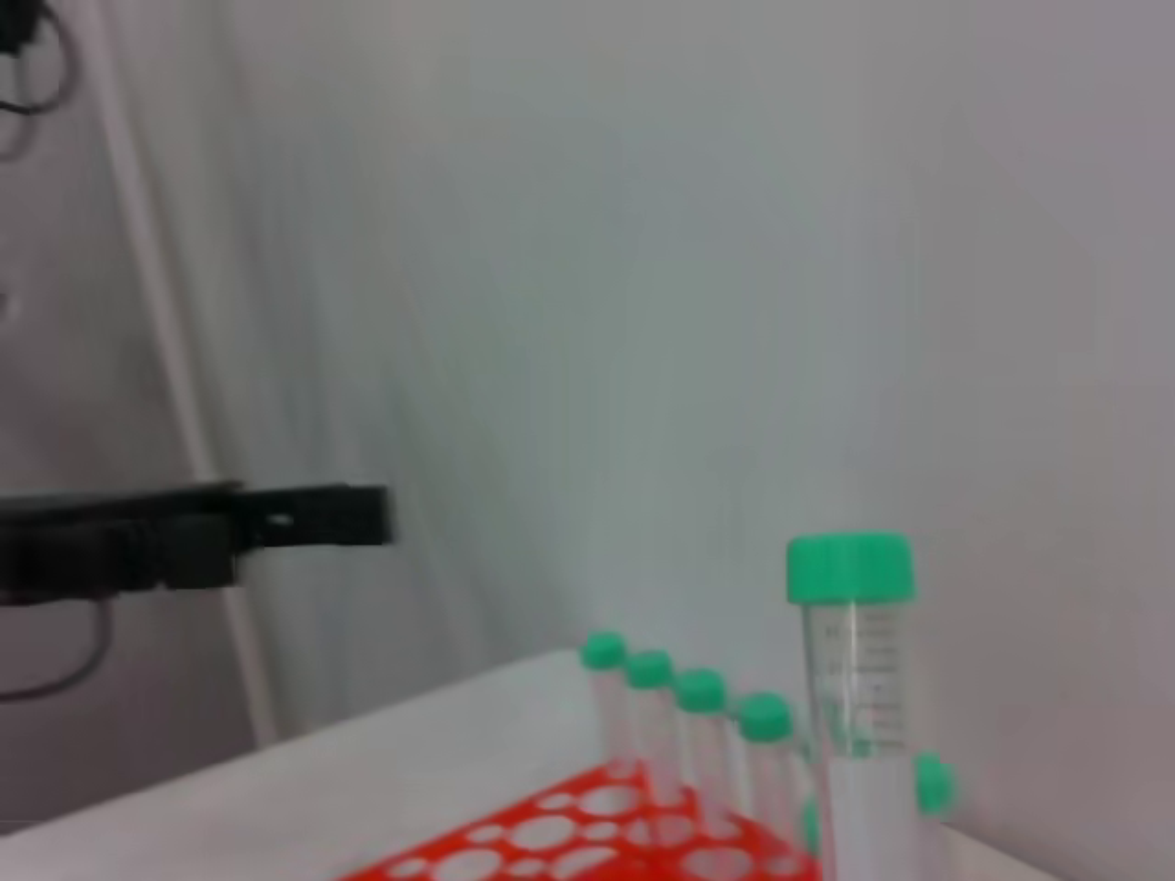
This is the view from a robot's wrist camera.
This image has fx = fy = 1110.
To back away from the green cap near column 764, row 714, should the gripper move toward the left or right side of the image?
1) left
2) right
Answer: 1) left
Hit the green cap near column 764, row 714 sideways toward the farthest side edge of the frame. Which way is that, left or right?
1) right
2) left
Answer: 2) left
